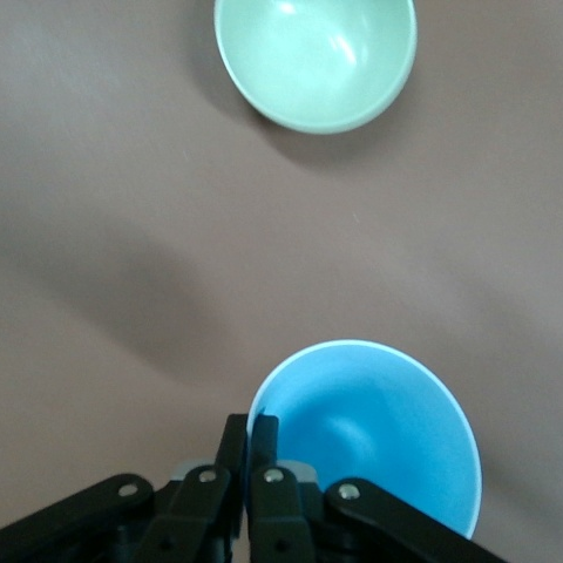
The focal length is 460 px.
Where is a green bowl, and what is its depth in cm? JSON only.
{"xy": [319, 65], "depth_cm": 34.6}
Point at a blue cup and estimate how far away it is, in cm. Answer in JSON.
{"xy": [364, 411], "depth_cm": 18.8}
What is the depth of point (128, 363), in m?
0.362
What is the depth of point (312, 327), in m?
0.377
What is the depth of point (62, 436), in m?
0.362
